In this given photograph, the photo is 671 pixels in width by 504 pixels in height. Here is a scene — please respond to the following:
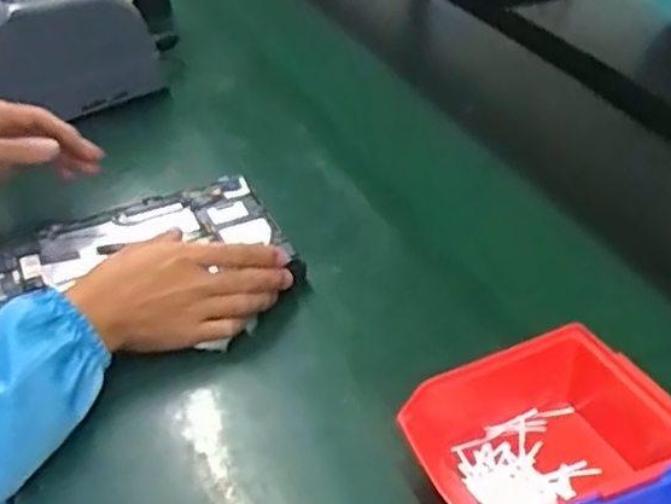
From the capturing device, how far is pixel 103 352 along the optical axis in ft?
1.886

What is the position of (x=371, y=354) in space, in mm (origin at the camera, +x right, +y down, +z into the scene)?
(27, 79, 619)

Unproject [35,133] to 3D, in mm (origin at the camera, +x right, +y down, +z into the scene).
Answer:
(-271, -105, 734)

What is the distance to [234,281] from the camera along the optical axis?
61.6 centimetres

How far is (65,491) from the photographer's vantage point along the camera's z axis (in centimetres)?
51.7

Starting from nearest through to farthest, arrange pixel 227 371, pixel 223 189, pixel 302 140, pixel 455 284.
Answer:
pixel 227 371 → pixel 455 284 → pixel 223 189 → pixel 302 140

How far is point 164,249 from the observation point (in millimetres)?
604

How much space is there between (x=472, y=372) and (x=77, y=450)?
0.276 m

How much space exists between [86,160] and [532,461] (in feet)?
1.654

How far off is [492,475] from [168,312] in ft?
0.854

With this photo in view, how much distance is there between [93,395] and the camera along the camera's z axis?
0.559 metres

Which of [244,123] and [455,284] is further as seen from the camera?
[244,123]

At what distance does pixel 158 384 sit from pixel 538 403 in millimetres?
274

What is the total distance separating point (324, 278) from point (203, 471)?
221 millimetres

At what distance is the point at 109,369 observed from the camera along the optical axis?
1.922ft

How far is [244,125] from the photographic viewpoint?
0.943 m

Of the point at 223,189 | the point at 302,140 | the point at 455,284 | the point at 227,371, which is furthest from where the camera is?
the point at 302,140

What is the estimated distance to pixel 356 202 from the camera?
80.4 centimetres

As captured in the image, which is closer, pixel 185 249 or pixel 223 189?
pixel 185 249

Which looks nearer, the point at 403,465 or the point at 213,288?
the point at 403,465

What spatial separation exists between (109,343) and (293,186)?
318mm

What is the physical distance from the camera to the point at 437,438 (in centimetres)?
51.1

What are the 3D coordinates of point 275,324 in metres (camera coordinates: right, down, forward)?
(-0.049, 0.060, 0.655)
